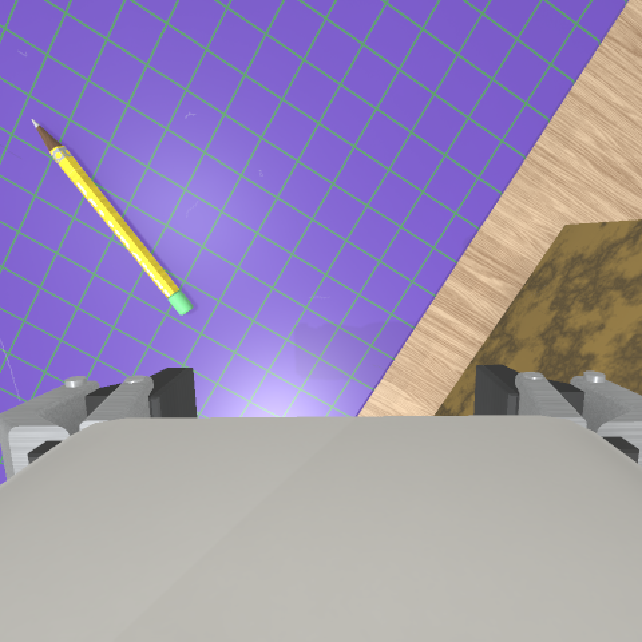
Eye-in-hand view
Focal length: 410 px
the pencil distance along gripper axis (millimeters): 107
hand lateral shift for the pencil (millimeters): left: 119
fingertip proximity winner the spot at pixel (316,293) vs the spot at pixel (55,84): spot at pixel (316,293)
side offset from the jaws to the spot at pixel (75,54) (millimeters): left: 135
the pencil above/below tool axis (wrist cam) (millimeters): up: 60
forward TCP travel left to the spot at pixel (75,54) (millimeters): 114
